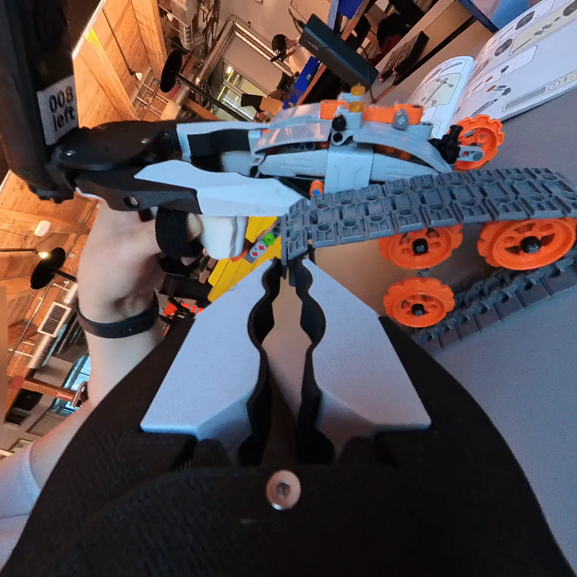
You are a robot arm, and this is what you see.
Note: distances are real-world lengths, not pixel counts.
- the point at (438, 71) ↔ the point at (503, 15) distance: 0.061m
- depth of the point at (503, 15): 0.272m
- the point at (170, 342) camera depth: 0.086m
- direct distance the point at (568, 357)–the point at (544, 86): 0.195m
